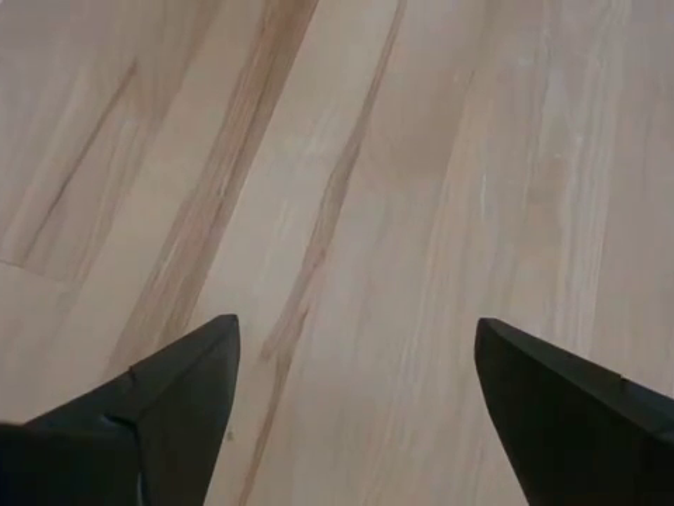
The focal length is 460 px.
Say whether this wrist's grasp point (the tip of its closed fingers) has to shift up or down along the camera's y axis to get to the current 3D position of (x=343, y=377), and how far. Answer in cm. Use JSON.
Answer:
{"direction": "down", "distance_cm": 3.4}

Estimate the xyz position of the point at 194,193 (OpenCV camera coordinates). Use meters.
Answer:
(-0.064, -0.027, 0.203)

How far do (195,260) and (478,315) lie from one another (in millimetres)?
132

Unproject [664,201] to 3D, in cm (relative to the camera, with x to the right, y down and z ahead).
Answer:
(18.2, -2.8, 25.8)

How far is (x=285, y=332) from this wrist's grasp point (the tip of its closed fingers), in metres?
0.091

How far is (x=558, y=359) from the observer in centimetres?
8.4

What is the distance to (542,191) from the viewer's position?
0.243 metres

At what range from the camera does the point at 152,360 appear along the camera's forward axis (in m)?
0.079

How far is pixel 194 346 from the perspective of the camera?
8.5 centimetres

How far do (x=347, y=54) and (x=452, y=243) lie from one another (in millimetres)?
114

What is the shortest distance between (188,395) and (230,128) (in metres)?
0.167

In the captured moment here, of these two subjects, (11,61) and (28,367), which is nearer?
(28,367)

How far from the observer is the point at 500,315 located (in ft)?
0.717

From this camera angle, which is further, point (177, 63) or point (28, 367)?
point (177, 63)

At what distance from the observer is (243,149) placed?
214 mm

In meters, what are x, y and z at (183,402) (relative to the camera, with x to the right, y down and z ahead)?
(-0.024, 0.024, 0.071)

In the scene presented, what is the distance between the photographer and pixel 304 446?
0.183 m

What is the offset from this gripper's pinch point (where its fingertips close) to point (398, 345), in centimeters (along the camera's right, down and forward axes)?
(2.1, 2.2, 9.4)

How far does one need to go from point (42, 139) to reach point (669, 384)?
0.316 metres

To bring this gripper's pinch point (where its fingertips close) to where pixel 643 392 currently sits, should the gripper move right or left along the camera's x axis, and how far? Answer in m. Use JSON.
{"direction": "right", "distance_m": 0.041}

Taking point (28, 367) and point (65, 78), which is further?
point (65, 78)

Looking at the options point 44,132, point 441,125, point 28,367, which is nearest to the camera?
point 28,367

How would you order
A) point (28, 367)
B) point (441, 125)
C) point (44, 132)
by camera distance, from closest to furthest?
point (28, 367) < point (44, 132) < point (441, 125)

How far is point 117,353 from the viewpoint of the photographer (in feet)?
0.584

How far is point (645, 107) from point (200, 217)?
0.864 ft

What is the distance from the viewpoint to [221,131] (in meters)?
0.214

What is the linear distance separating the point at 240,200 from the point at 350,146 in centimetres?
6.1
